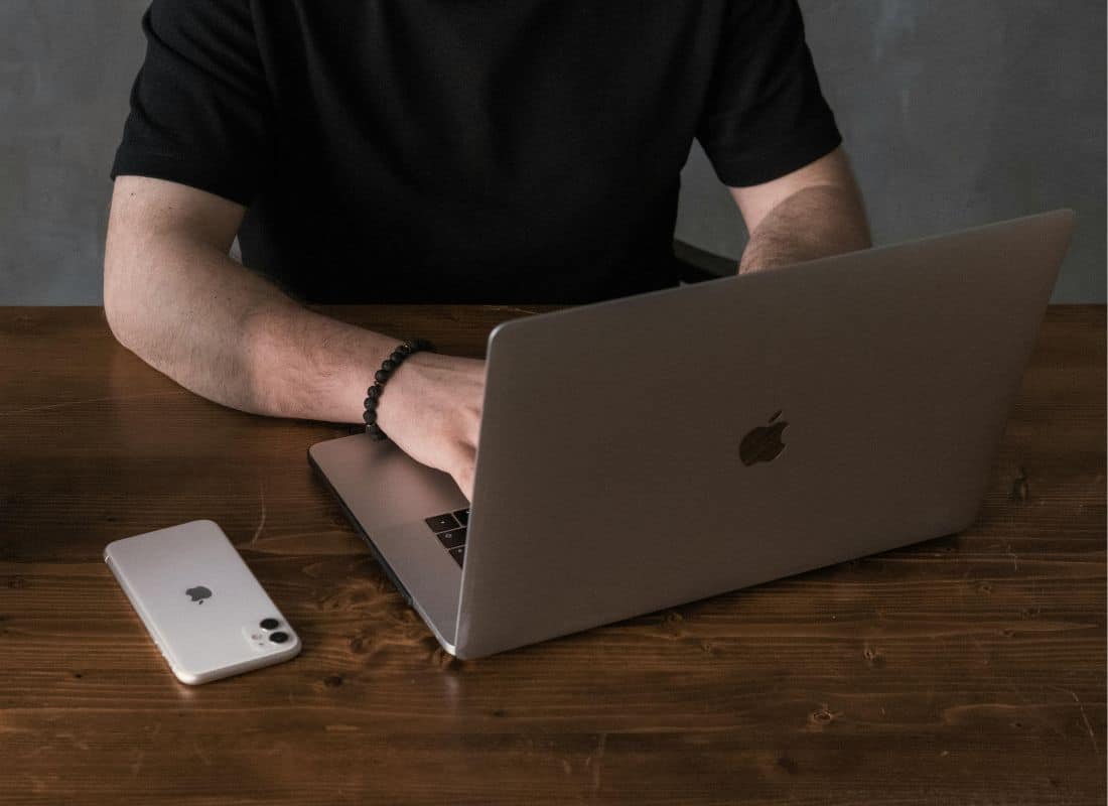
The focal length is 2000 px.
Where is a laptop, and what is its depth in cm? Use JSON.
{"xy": [713, 438], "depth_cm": 112.9}
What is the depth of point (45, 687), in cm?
113.5
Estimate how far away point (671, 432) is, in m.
1.11
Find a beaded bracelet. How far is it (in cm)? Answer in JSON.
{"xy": [385, 377], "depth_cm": 134.3}
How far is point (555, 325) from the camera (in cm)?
104.4
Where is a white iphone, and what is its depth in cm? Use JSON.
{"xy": [199, 602], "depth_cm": 119.3}
